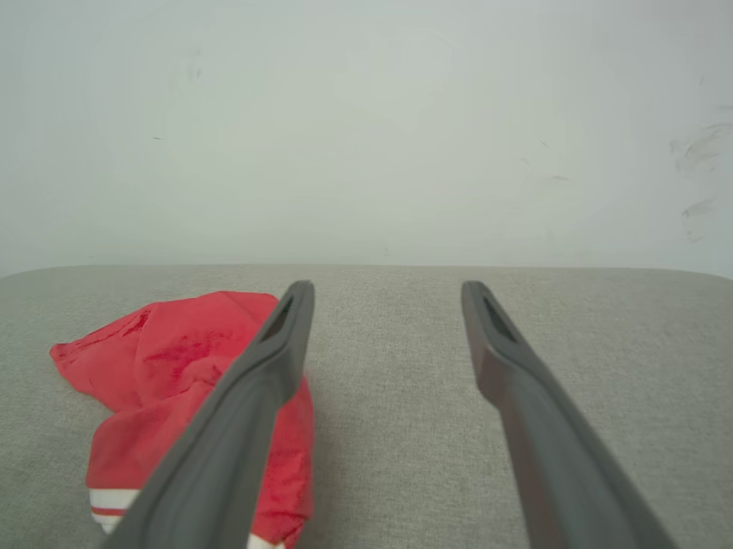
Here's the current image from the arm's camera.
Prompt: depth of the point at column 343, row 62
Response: around 20.8 in

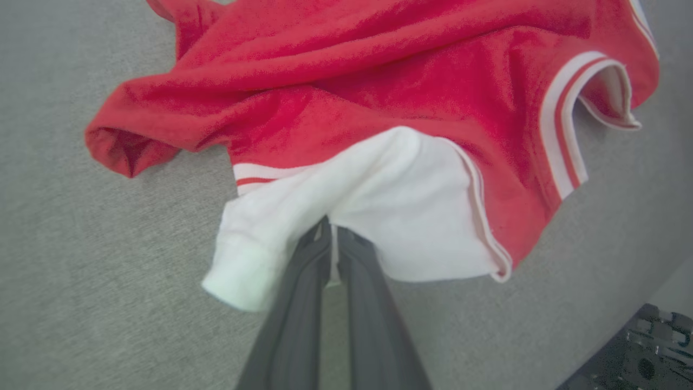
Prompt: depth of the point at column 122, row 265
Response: around 5.1 in

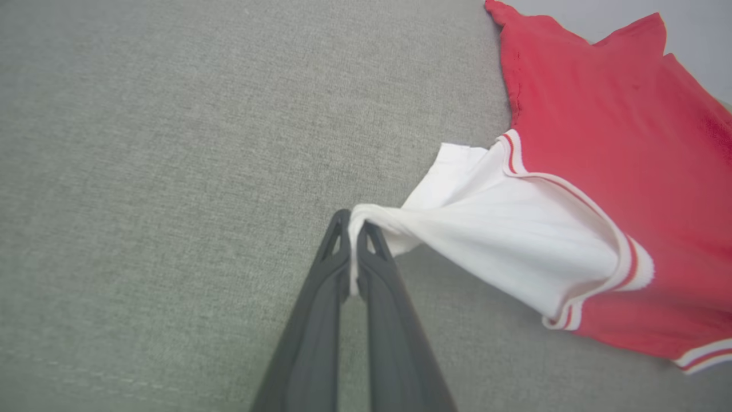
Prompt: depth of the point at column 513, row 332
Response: around 5.8 in

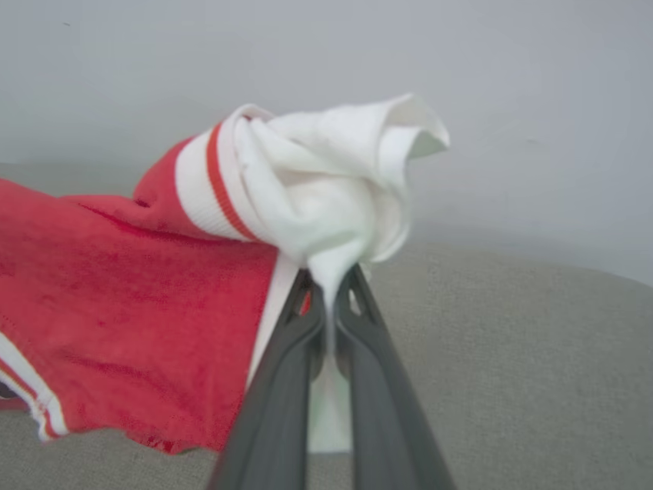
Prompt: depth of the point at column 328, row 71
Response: around 18.6 in

